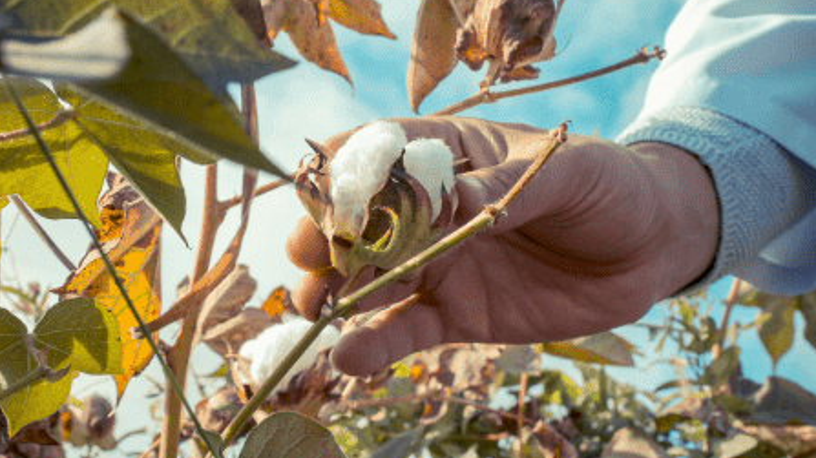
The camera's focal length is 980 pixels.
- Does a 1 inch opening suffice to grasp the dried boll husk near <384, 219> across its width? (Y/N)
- N
